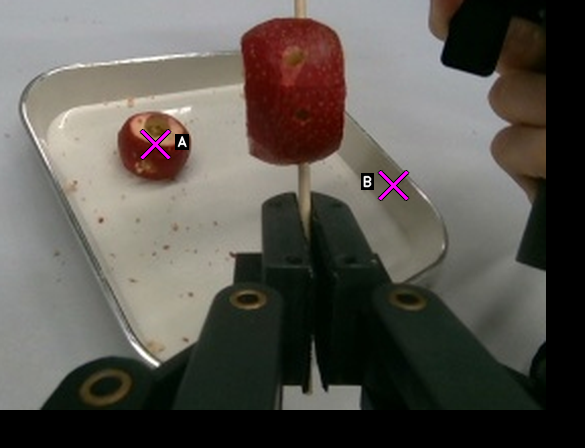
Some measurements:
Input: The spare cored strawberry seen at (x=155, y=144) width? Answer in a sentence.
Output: That'd be about 2.8 cm.
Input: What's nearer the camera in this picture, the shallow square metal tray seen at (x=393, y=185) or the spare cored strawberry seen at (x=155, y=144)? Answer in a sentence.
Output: The nearer one is the spare cored strawberry.
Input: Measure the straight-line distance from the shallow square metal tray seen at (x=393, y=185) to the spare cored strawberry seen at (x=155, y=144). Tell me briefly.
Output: Approximately 11.7 cm.
